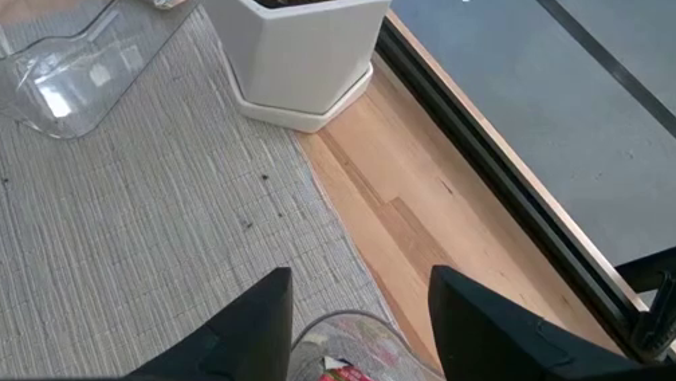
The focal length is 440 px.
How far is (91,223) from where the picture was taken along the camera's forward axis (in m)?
0.32

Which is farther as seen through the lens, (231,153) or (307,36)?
(231,153)

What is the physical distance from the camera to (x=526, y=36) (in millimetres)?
1634

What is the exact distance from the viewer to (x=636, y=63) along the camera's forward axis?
160.9 centimetres

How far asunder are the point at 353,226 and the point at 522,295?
138 millimetres

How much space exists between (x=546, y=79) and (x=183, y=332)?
1.58 metres

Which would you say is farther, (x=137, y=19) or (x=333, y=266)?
(x=137, y=19)

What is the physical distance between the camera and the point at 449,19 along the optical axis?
5.423 ft

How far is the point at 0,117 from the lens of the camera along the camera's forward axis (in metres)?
0.34

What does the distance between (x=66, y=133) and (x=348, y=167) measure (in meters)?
0.23

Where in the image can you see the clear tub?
[346,328]

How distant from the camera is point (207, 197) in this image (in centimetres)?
33.4

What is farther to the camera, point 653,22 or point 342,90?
point 653,22

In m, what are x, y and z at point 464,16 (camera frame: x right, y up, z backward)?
(0.468, 0.643, -1.663)

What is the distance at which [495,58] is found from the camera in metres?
1.58

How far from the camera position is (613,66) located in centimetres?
160.8

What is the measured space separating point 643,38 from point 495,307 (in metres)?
2.01

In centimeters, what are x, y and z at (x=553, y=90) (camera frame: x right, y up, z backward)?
(73.4, 34.0, -153.2)
